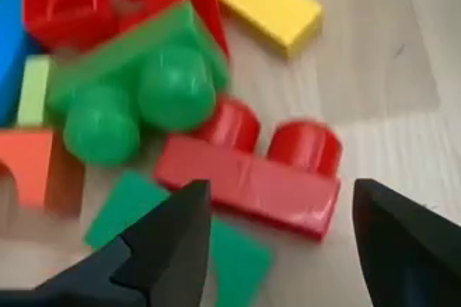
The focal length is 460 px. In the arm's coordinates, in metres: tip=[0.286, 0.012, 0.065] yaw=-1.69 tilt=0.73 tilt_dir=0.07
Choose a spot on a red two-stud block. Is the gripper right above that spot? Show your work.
Red two-stud block: pixel (251, 168)
Going straight down, the gripper lands at: (293, 219)
Error right in the image ~ -0.013 m
Error up in the image ~ 0.017 m
Image right, in the arm's axes = (cos(yaw), sin(yaw)) = (cos(-1.69), sin(-1.69)) = (-0.119, -0.993)
Image up, in the arm's axes = (-sin(yaw), cos(yaw)) = (0.993, -0.119)
Move = error right * image right + error up * image up = -0.013 * (-0.119, -0.993) + 0.017 * (0.993, -0.119) = (0.018, 0.011) m
Target = tip + move = (0.286, 0.012) + (0.018, 0.011) = (0.304, 0.023) m
Distance to move = sqrt(0.018**2 + 0.011**2) = 0.021 m
Lined up (within 0.02 m)? 0.021 >= 0.02, so no
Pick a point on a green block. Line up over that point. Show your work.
Green block: pixel (138, 87)
Going straight down, the gripper lands at: (293, 219)
Error right in the image ~ -0.053 m
Error up in the image ~ 0.047 m
Image right, in the arm's axes = (cos(yaw), sin(yaw)) = (cos(-1.69), sin(-1.69)) = (-0.119, -0.993)
Image up, in the arm's axes = (-sin(yaw), cos(yaw)) = (0.993, -0.119)
Move = error right * image right + error up * image up = -0.053 * (-0.119, -0.993) + 0.047 * (0.993, -0.119) = (0.053, 0.047) m
Target = tip + move = (0.286, 0.012) + (0.053, 0.047) = (0.339, 0.059) m
Distance to move = sqrt(0.053**2 + 0.047**2) = 0.071 m
Lined up to begin with (within 0.02 m)? 0.071 >= 0.02, so no
